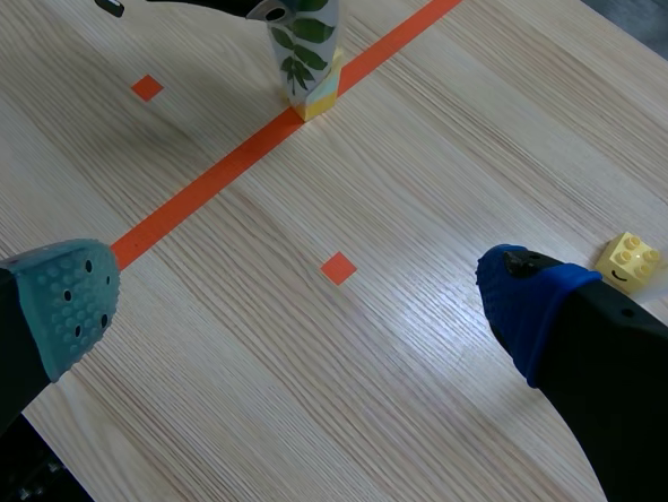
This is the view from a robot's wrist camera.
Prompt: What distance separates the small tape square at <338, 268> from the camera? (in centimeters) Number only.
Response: 32.9

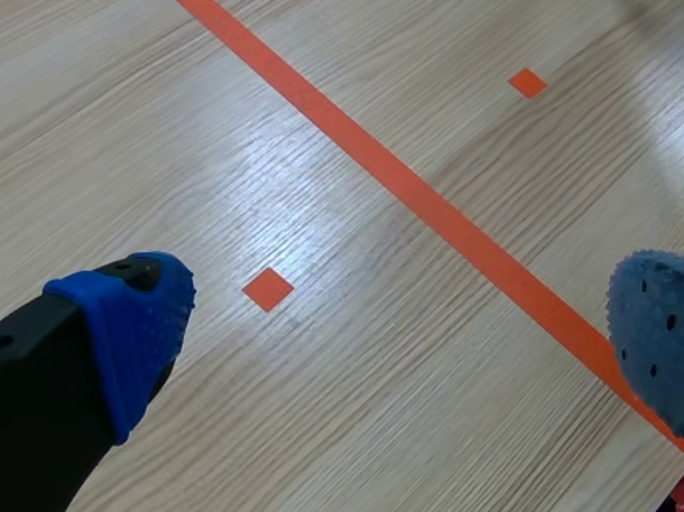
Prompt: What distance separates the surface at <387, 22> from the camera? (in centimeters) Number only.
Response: 41.6

